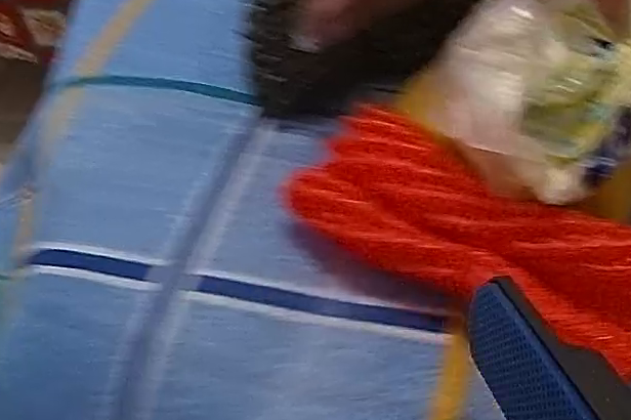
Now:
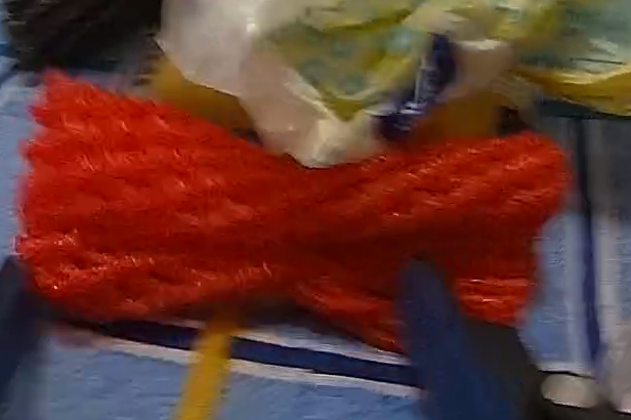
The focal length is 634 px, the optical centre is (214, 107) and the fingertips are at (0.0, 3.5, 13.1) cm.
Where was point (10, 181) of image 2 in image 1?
[288, 211]
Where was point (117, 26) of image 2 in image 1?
[341, 80]
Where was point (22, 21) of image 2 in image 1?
[280, 77]
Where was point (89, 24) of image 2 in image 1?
[328, 79]
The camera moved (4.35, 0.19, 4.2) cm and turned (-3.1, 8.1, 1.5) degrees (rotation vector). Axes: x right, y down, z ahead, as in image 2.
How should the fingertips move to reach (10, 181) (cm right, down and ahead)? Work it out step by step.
Same point in image 1: (288, 211)
Lens distortion: small
With the camera's turn undone = (288, 211) rotated by (3.1, -8.1, -1.5) degrees = (200, 175)
Shift in x = 200 − 10 = 190 px
Pixels from centre = 200 − 214 = -14 px
Depth = (focal length × move right − pixels from centre × move ahead) ÷ shift = (634 × 4.35 − (-14) × 4.2) ÷ 190 = (2757.9 − (-58.8)) ÷ 190 = 2816.7 ÷ 190 = 14.8 cm
Right of the camera ≈ -5.0 cm
Down from the camera ≈ 1.8 cm
From the fingertips = (right, down, depth) − fingertips = (-5.0, 1.8, 14.8) − (0.0, 3.5, 13.1) = (-5.0, -1.7, 1.7) cm
Between the fingers? no
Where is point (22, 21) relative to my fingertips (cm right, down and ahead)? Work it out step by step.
Same point in image 1: (280, 77)
Lens distortion: small
With the camera's turn undone = (280, 77) rotated by (3.1, -8.1, -1.5) degrees = (189, 42)
Shift in x = 189 − 22 = 167 px
Pixels from centre = 189 − 214 = -25 px
Depth = (focal length × move right − pixels from centre × move ahead) ÷ shift = (634 × 4.35 − (-25) × 4.2) ÷ 167 = (2757.9 − (-105)) ÷ 167 = 2862.9 ÷ 167 = 17.1 cm
Right of the camera ≈ -5.4 cm
Down from the camera ≈ -2.4 cm
From the fingertips = (right, down, depth) − fingertips = (-5.4, -2.4, 17.1) − (0.0, 3.5, 13.1) = (-5.4, -5.9, 4.0) cm
Between the fingers? no
